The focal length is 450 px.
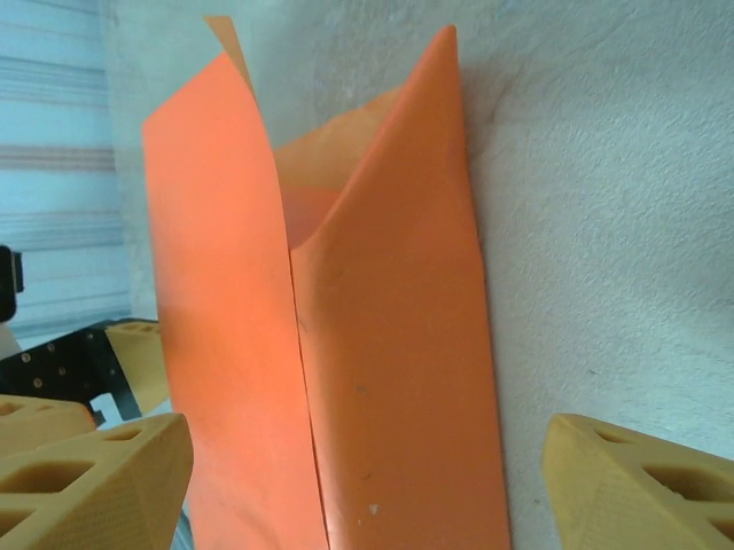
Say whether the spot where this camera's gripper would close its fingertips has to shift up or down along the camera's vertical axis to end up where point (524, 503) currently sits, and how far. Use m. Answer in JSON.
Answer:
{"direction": "down", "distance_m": 0.046}

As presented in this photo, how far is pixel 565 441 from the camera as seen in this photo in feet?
0.278

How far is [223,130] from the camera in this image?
142 millimetres

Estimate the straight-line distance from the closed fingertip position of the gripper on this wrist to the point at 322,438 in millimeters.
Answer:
31

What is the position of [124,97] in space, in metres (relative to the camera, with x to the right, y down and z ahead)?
(-0.276, -0.201, 0.515)

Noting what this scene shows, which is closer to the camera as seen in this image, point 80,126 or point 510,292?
point 510,292

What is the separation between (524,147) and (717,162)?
0.163ft

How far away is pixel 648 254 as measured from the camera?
11.6 cm

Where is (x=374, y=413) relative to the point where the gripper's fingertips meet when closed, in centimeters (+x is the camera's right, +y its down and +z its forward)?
(0.2, 0.5, 3.0)

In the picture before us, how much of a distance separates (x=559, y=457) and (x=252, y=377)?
0.304 ft

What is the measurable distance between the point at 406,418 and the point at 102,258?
646mm

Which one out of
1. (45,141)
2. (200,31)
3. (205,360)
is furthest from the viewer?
(45,141)

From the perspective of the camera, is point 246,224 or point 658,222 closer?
point 658,222

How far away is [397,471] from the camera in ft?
0.420

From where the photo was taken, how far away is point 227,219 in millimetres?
145

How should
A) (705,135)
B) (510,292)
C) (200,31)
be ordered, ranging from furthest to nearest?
(200,31) > (510,292) > (705,135)

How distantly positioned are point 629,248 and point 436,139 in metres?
0.060

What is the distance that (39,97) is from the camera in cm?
57.6

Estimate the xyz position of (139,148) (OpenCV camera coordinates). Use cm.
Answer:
(-24.7, -13.6, 49.2)

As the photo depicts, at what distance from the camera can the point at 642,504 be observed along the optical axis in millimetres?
62

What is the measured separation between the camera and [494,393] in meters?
0.153

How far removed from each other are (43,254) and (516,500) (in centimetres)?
66.4

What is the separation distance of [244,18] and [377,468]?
26.2 cm

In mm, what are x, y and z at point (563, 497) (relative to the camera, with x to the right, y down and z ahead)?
(38, 43, 86)

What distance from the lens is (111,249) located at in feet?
2.129

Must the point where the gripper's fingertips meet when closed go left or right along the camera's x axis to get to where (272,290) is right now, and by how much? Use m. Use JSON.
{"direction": "left", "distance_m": 0.027}
